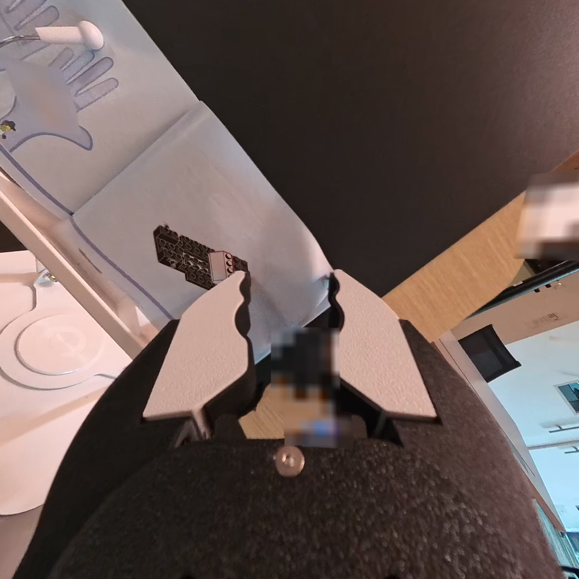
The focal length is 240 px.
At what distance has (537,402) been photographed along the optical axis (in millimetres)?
3639

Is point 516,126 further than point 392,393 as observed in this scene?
Yes

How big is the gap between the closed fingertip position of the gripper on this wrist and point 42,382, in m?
0.250

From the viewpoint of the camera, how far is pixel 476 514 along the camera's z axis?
43 millimetres

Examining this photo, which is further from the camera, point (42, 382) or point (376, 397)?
point (42, 382)

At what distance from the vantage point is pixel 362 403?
0.065 metres

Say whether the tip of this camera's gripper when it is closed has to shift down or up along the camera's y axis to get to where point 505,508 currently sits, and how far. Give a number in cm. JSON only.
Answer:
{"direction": "down", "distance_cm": 5.0}

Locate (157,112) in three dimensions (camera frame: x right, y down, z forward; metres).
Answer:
(-0.069, -0.093, 0.127)

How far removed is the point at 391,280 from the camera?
14.0 centimetres

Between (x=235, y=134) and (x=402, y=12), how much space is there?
0.101 m

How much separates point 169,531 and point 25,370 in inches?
10.84

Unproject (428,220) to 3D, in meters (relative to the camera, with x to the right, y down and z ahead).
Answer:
(0.077, -0.038, 0.134)

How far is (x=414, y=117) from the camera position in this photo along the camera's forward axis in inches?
5.00

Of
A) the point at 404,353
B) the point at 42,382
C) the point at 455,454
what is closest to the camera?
the point at 455,454

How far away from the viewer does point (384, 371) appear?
0.072 meters

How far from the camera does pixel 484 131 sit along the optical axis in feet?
0.418

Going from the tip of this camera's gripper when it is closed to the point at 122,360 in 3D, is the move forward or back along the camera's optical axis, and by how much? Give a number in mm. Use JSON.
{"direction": "forward", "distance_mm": 126}

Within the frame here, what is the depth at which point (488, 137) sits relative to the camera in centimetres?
12.8

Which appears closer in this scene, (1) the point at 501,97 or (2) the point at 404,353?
(2) the point at 404,353

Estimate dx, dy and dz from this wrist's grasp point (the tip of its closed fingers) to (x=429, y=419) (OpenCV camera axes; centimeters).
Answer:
(3.5, 4.1, -8.3)

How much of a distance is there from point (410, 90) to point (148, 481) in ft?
0.602

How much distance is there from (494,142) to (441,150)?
0.028 metres

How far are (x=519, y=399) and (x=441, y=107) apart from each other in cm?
529.3

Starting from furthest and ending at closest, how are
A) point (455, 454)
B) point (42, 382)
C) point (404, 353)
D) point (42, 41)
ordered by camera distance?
point (42, 382)
point (42, 41)
point (404, 353)
point (455, 454)

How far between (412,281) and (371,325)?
0.067m

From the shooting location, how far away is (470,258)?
0.451 ft

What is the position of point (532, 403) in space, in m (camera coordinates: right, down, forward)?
(3.665, 1.720, 3.670)
